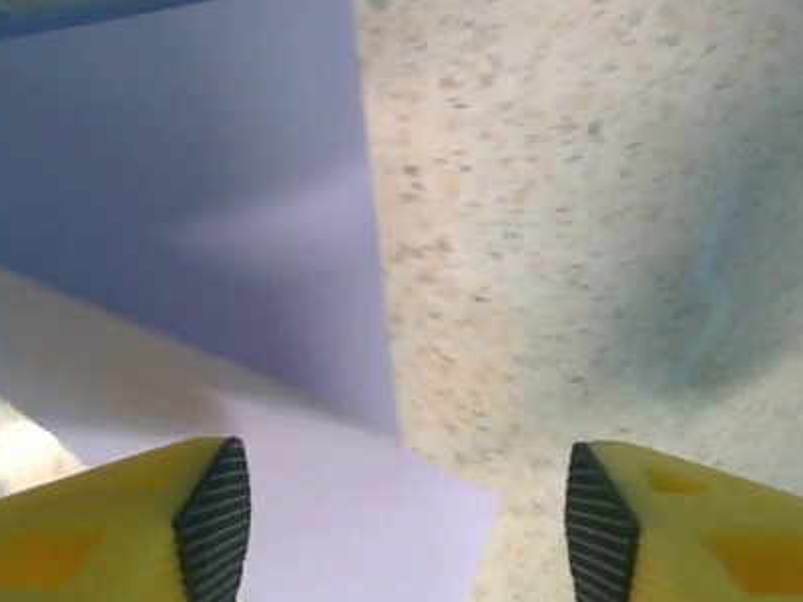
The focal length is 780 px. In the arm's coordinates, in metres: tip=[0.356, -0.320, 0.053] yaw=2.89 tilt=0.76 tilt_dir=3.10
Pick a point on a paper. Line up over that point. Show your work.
Paper: at (151, 159)
Going straight down, the gripper lands at: (203, 327)
Gap right in the picture ≈ -0.006 m
Gap up in the picture ≈ 0.030 m
Picture right, in the arm's axes = (cos(yaw), sin(yaw)) = (cos(2.89), sin(2.89)) = (-0.969, 0.249)
Picture up, in the arm's axes = (-sin(yaw), cos(yaw)) = (-0.249, -0.969)
Move = gap right × picture right + gap up × picture up = -0.006 × (-0.969, 0.249) + 0.030 × (-0.249, -0.969) = (-0.002, -0.031) m
New position = tip + move = (0.356, -0.320) + (-0.002, -0.031) = (0.354, -0.351) m
Distance to move = √((-0.002)² + (-0.031)²) = 0.031 m
Lined up to begin with (within 0.02 m)? 0.031 ≥ 0.02, so no
